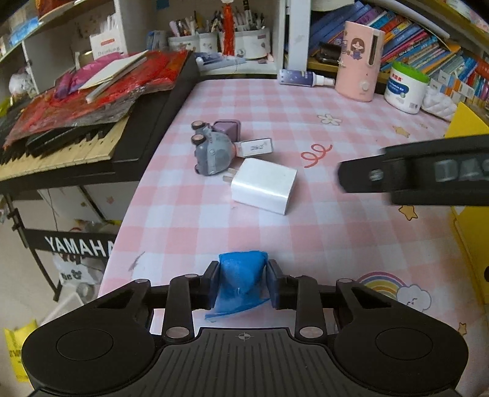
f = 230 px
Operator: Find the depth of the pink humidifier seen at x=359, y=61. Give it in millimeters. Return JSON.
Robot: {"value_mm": 321}
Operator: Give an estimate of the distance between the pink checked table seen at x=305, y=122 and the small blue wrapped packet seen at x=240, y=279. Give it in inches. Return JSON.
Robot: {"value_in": 10.4}
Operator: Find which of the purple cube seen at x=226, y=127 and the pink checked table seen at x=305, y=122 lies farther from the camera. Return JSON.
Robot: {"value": "pink checked table"}
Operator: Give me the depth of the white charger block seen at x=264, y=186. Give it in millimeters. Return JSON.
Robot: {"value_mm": 192}
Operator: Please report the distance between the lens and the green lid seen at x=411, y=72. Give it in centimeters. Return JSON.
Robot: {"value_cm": 30.9}
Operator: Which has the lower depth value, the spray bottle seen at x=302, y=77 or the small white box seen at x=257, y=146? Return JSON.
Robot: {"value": "small white box"}
